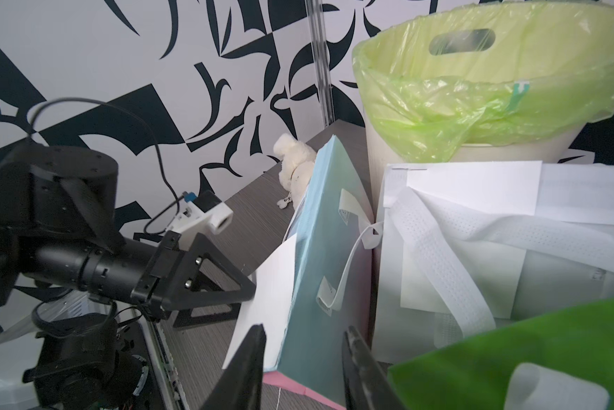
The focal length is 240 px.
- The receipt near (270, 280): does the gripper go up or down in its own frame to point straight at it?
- down
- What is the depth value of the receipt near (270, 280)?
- 21.2 centimetres
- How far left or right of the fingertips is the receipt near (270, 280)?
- 3.7 centimetres to the left
